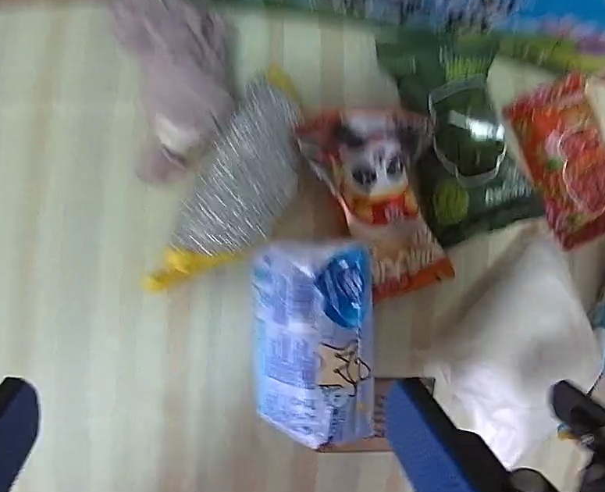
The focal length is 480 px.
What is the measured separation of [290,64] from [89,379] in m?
0.229

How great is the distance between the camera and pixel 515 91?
0.309 metres

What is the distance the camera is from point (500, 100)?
1.012 ft

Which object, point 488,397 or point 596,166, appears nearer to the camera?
point 488,397

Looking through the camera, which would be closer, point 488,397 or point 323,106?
point 488,397

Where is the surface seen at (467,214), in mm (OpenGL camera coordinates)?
(99, 18, -274)

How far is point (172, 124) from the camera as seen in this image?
0.255 metres

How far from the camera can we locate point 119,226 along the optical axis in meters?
0.263

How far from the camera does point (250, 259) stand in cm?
27.6

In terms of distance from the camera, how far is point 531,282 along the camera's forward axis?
0.825 feet

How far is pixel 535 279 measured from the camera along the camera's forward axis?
0.251m

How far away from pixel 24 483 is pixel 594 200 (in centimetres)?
43.1

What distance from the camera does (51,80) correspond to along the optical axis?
10.13 inches

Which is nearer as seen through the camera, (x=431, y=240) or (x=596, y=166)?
(x=431, y=240)

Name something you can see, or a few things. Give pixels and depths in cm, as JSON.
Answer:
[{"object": "grey plush toy", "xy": [176, 84], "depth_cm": 24.8}, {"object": "blue-and-white tissue pack", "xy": [312, 342], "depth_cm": 20.2}, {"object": "dark green snack bag", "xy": [472, 155], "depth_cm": 27.0}, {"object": "white soft bag", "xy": [519, 342], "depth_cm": 24.1}, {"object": "red snack bag", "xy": [570, 162], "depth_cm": 29.2}]

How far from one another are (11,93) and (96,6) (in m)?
0.080

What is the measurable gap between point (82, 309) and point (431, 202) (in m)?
0.214

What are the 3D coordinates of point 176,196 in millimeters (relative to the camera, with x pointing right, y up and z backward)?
(-73, 29, -270)
